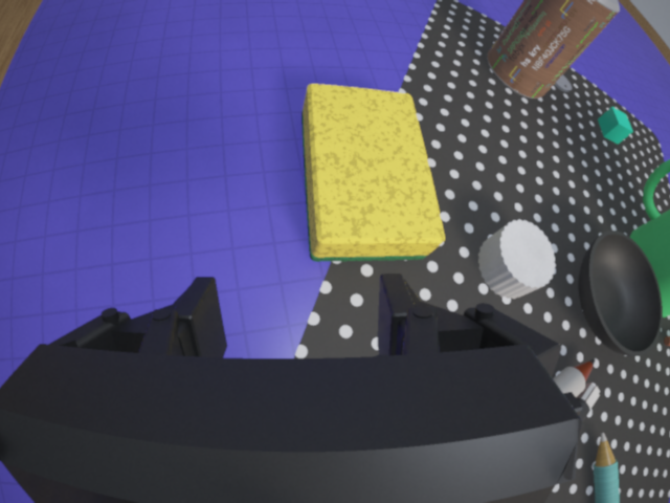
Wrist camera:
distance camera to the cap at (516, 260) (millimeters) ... 194
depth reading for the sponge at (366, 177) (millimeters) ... 188
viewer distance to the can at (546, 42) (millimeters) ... 231
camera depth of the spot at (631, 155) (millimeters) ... 311
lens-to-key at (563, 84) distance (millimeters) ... 316
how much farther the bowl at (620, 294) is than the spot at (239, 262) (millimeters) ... 43
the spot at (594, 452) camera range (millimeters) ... 185
